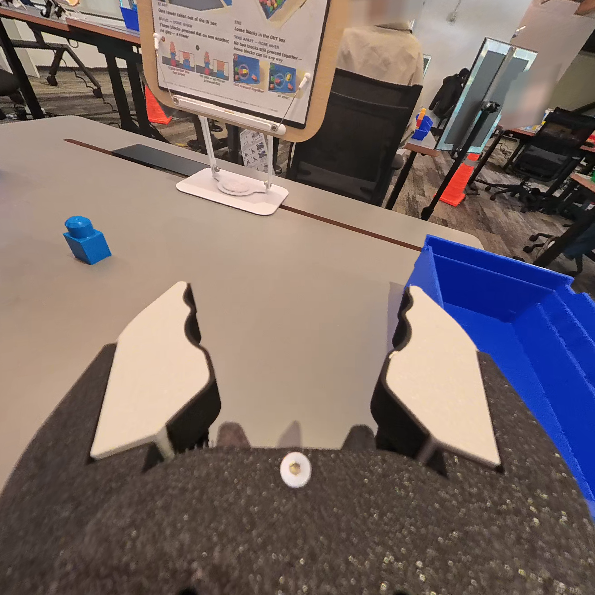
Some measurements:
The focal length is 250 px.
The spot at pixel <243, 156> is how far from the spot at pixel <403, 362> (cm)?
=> 211.4 cm
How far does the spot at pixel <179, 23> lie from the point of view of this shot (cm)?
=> 40.8 cm
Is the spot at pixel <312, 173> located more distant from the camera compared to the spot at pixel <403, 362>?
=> yes
